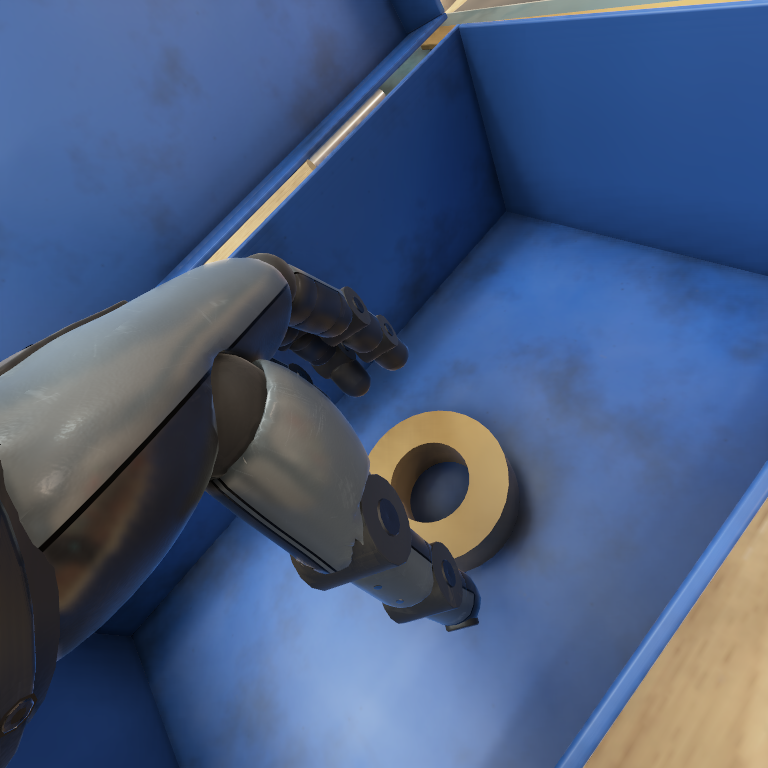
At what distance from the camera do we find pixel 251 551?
25.9 centimetres

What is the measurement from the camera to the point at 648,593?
0.570ft

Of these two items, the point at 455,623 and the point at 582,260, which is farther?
the point at 582,260

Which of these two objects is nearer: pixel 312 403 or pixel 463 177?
pixel 312 403

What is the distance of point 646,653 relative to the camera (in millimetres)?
76

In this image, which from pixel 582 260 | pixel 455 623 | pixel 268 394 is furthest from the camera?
pixel 582 260

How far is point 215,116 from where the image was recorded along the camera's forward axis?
21.5 cm

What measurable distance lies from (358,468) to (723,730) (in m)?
0.16

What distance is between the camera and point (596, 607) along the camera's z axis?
0.585 feet

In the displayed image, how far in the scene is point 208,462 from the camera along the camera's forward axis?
0.07 meters

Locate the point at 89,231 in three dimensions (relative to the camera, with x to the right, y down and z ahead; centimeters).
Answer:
(-13.2, -6.8, 20.4)

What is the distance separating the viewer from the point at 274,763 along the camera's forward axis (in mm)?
198

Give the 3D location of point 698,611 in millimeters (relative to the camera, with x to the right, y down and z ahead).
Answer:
(116, 84, 168)

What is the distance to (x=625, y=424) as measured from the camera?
20.9 cm

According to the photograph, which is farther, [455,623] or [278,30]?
[278,30]

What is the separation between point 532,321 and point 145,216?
0.21m

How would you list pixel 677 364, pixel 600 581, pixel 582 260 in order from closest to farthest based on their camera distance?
pixel 600 581 → pixel 677 364 → pixel 582 260

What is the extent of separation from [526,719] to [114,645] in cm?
21.5

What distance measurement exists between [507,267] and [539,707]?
0.23 metres

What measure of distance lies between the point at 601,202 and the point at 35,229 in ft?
0.90

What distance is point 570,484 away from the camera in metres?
0.20

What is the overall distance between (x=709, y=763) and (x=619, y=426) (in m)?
0.12

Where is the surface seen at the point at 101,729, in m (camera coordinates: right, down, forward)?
(-0.125, 0.153, 0.201)
